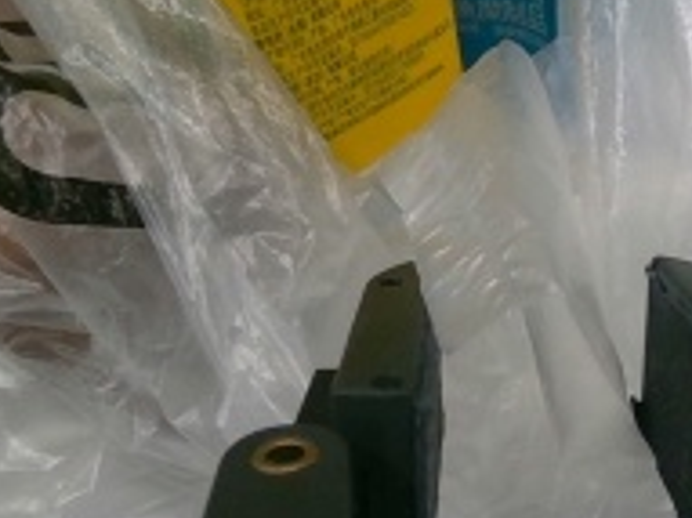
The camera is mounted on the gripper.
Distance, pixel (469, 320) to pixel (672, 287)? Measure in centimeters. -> 4.2 centimeters.
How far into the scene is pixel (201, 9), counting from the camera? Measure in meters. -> 0.122 meters.
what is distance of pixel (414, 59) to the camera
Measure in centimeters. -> 14.4 centimeters.
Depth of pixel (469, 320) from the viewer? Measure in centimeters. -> 12.5 centimeters.
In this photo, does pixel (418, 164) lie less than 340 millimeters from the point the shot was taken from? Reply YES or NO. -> YES.
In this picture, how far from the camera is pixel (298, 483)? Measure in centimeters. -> 6.5 centimeters.
